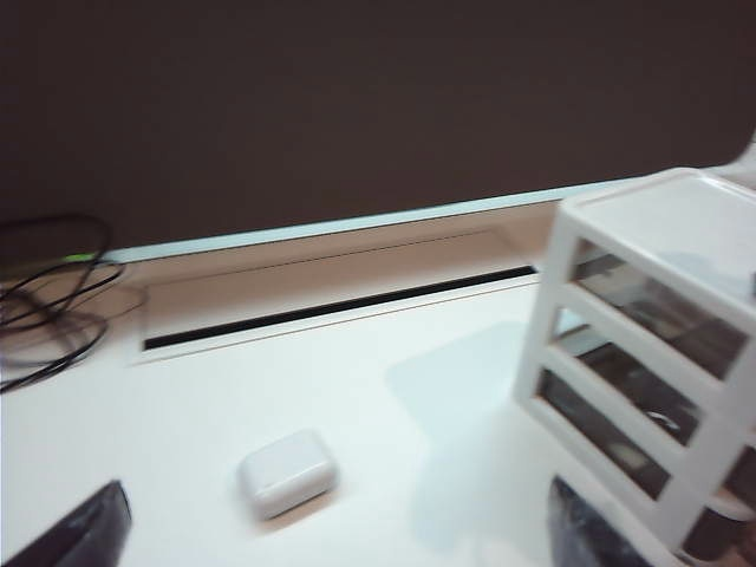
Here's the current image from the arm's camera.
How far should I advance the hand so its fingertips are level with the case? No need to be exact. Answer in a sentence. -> Measured along the approach axis, the fingertips are short of the case by 161 millimetres.
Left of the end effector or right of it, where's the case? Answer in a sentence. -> To center on the case, the arm must translate left.
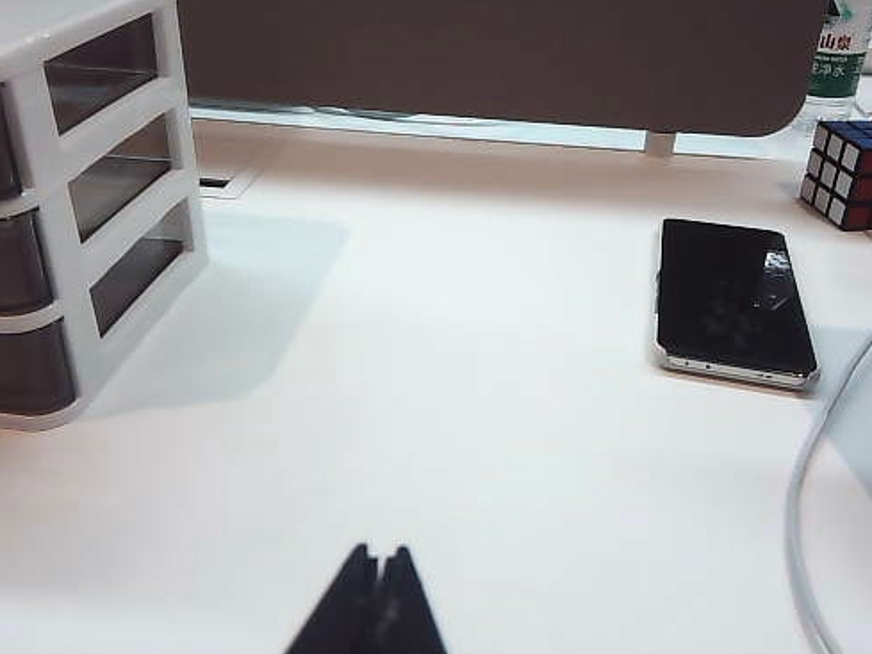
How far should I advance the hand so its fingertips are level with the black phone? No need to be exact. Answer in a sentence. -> Measured along the approach axis, the fingertips are short of the black phone by 312 millimetres.
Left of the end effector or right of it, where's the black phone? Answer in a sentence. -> To center on the black phone, the arm must translate right.
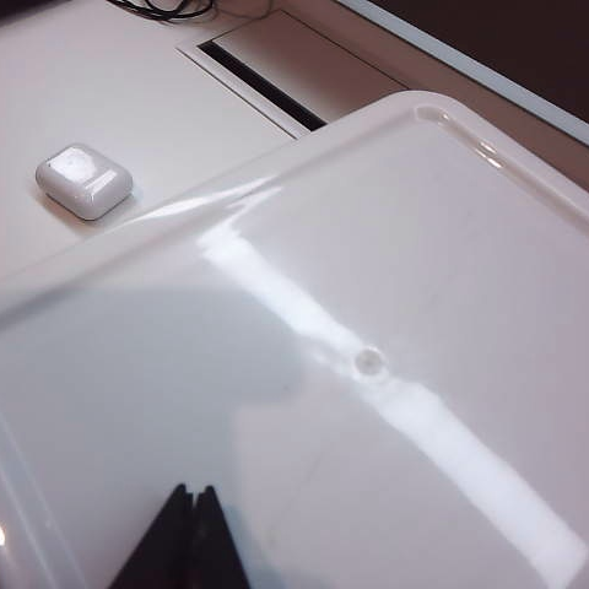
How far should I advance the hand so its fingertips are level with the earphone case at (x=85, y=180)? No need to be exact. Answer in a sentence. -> Measured along the approach axis, the fingertips are short of the earphone case by 268 millimetres.
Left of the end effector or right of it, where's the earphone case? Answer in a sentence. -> To center on the earphone case, the arm must translate left.
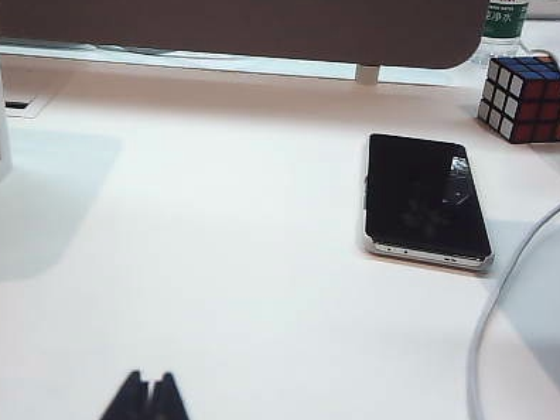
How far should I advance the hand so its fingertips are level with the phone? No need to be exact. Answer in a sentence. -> Measured along the approach axis, the fingertips are short of the phone by 306 millimetres.
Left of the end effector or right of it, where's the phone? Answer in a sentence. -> To center on the phone, the arm must translate right.
